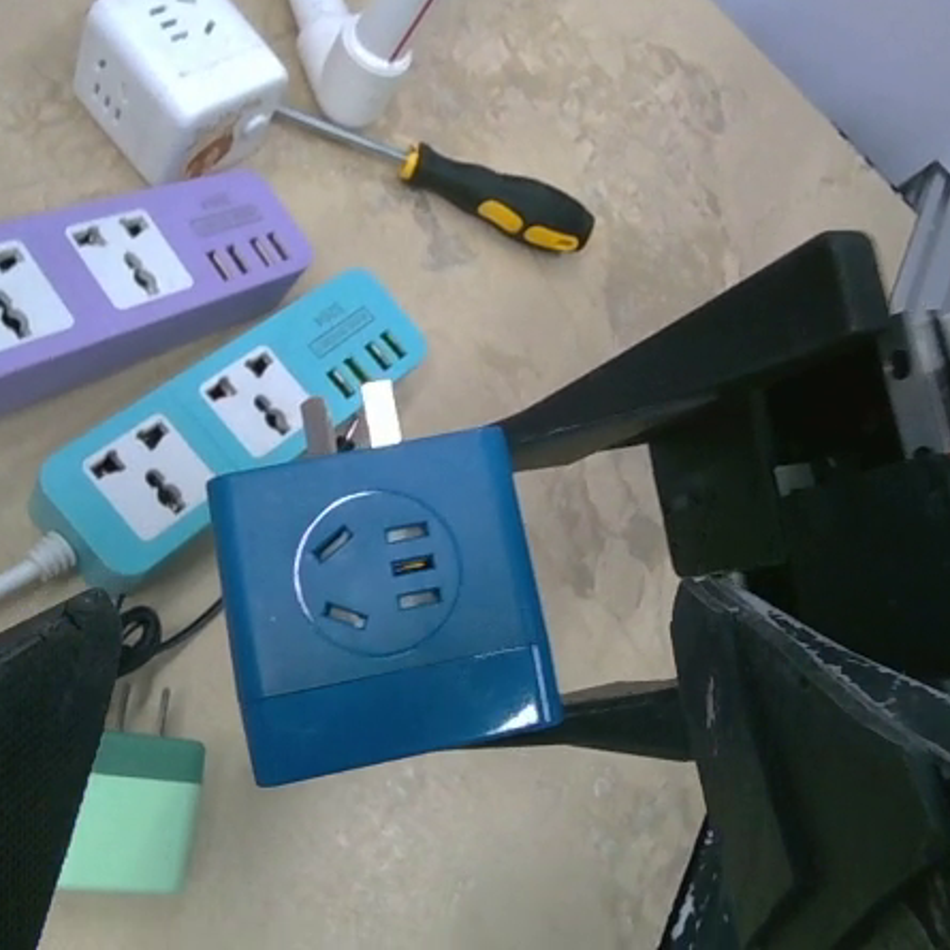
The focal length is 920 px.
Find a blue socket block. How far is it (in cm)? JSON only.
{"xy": [389, 650], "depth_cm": 16.8}
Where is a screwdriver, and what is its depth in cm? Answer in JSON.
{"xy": [528, 208], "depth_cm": 44.8}
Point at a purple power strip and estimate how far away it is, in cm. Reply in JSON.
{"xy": [13, 308], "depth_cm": 28.0}
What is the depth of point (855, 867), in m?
0.091
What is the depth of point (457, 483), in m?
0.176
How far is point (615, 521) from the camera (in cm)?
43.8
